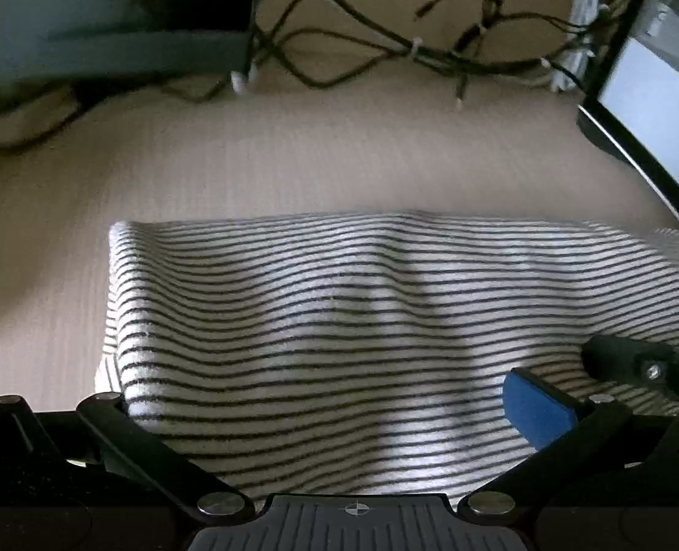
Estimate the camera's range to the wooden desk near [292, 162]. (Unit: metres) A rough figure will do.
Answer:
Roughly 0.29 metres.
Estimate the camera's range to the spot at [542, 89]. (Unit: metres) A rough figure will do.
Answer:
Roughly 0.45 metres.
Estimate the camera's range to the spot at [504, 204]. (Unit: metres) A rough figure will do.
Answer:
Roughly 0.30 metres.
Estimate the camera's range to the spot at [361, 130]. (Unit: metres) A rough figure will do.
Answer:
Roughly 0.32 metres.
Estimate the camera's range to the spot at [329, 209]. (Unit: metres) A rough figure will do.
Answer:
Roughly 0.26 metres.
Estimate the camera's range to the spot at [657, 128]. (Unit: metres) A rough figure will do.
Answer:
Roughly 0.33 metres.
